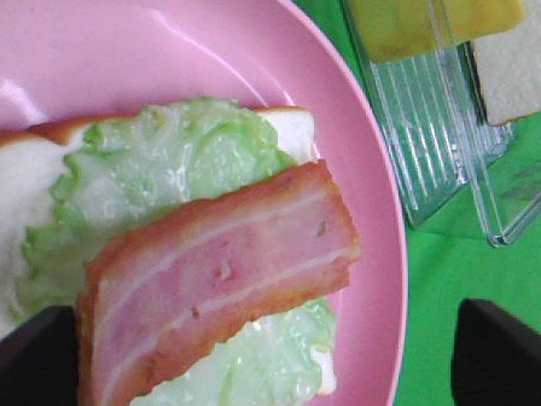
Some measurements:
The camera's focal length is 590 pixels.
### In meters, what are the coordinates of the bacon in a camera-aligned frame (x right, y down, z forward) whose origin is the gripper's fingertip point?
(-0.024, -0.006, 0.042)

